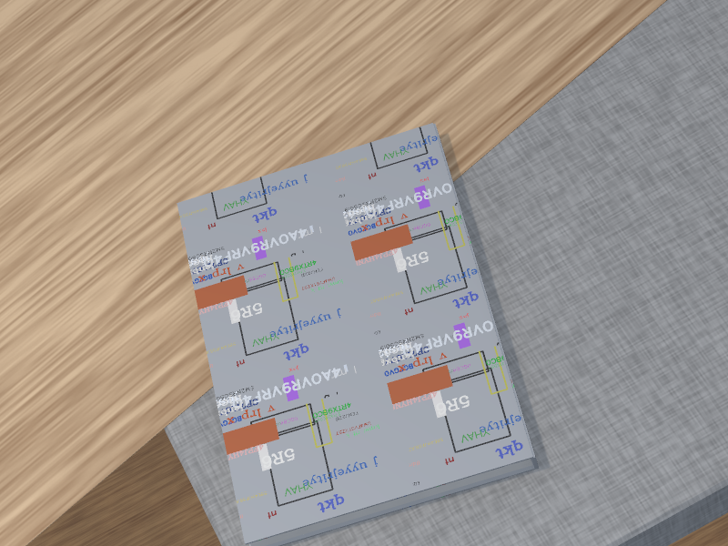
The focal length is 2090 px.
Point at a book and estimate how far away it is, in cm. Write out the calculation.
Position in the image: (350, 340)
Edge pixels: (212, 378), (486, 295)
Apparent size = √((486 - 212)² + (378 - 295)²) = 286 px
Actual size ≈ 14.0 cm
Distance = focal length × actual size / apparent size = 2090 × 14.0 / 286 = 102.3 cm
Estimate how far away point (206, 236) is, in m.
1.07
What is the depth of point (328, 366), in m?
1.01
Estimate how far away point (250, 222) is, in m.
1.07
